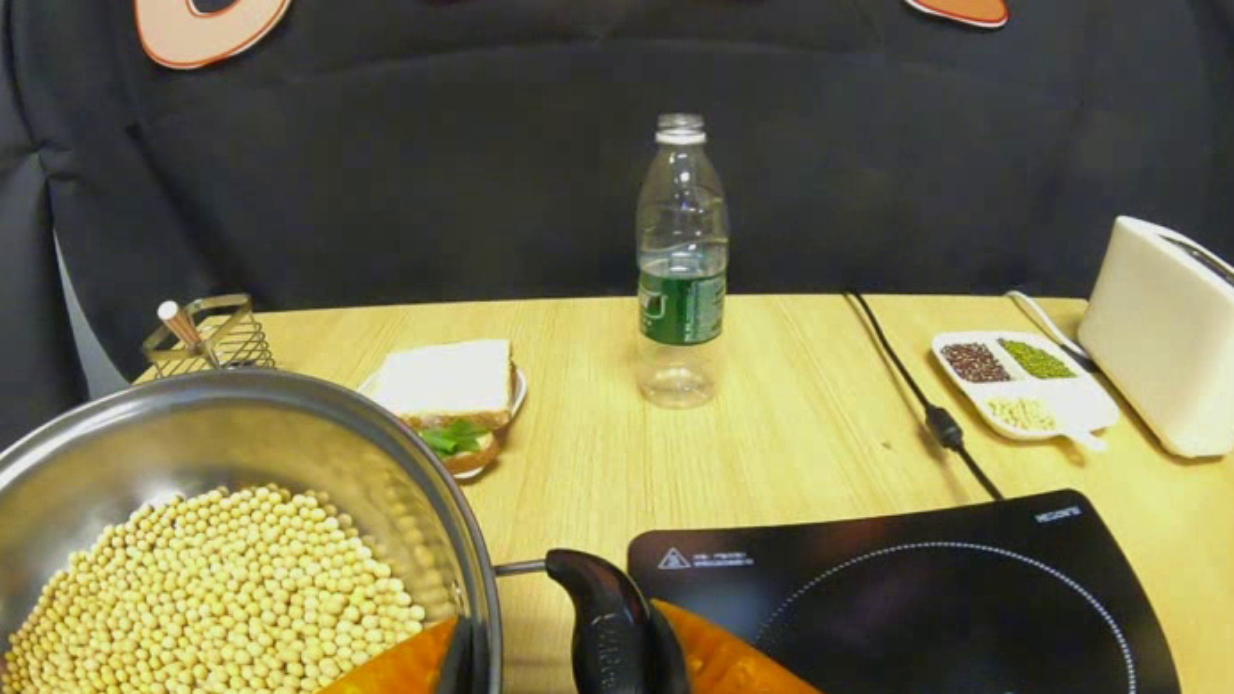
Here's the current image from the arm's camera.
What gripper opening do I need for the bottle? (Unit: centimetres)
6.2 centimetres
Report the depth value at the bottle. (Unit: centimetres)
34.4 centimetres
